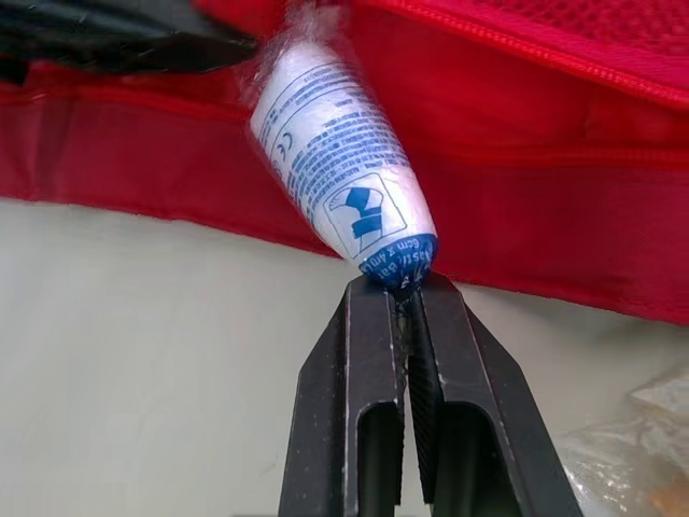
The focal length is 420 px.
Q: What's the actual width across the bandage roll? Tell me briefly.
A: 1.1 in
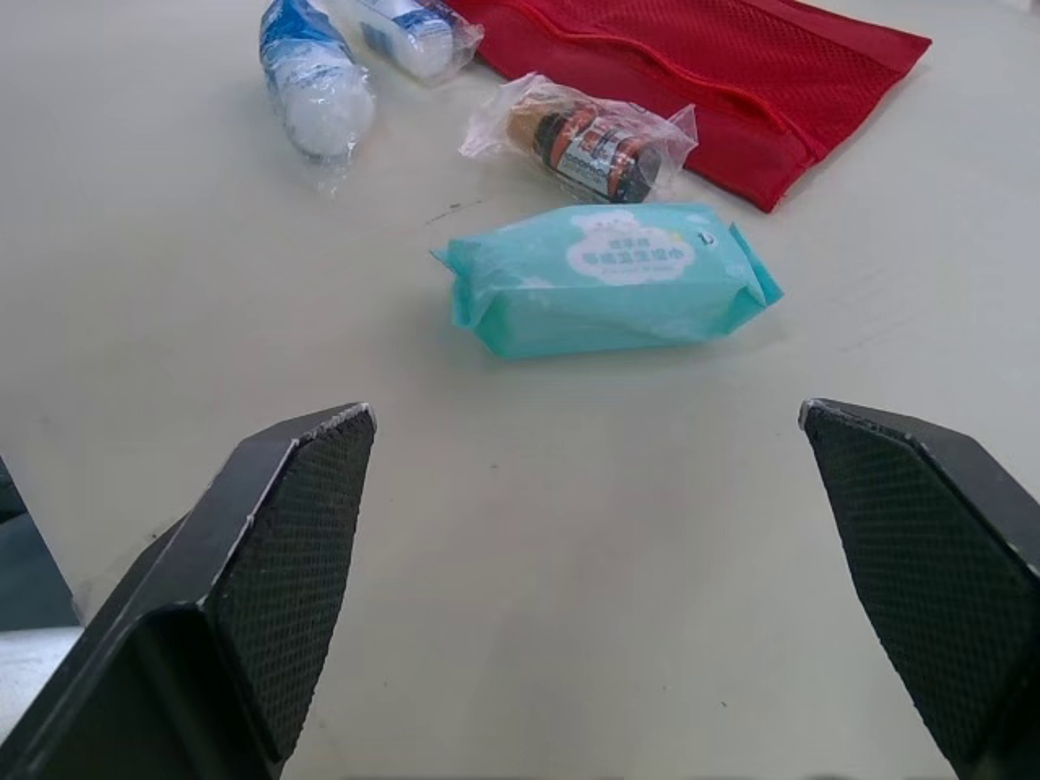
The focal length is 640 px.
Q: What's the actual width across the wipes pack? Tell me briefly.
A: 2.0 in
